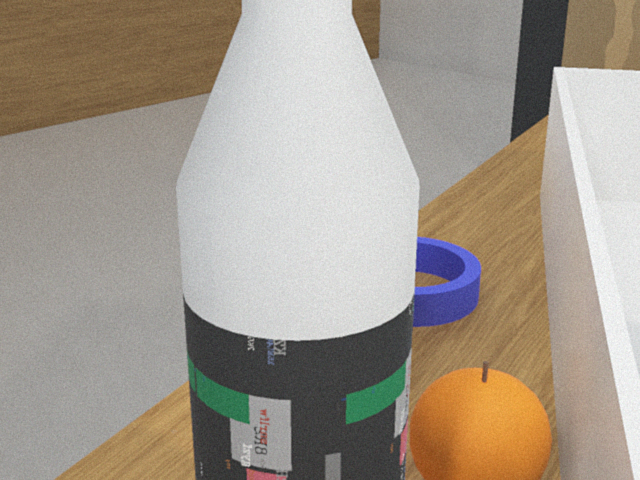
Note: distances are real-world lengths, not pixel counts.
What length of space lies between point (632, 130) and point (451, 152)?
2.613m

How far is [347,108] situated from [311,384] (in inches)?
3.22

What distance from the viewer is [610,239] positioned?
69.5cm

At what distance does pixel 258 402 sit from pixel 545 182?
530mm

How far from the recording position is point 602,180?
30.41 inches

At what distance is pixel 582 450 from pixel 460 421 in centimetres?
5.3

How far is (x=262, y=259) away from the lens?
0.240 meters

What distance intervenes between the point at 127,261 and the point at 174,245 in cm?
16.0

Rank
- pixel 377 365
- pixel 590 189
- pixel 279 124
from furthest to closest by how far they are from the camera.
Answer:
pixel 590 189, pixel 377 365, pixel 279 124

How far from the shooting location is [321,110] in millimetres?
236

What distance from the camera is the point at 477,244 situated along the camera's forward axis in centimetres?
69.3

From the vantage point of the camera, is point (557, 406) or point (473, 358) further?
point (473, 358)

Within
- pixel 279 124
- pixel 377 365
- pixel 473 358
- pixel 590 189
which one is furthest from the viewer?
pixel 473 358

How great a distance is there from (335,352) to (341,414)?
0.022 m

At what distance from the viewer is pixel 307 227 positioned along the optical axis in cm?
23.5

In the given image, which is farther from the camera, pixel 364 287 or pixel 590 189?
pixel 590 189

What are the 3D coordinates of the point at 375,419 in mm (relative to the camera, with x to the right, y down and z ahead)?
(17, 57, 270)

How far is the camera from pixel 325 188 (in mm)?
236

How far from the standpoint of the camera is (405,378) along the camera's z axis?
0.281 m

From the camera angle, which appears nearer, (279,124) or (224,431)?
(279,124)

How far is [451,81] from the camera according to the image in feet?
14.739

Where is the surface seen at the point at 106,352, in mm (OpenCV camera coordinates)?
(-482, 254, 1936)

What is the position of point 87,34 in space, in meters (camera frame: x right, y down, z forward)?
(-0.998, -0.882, 3.680)
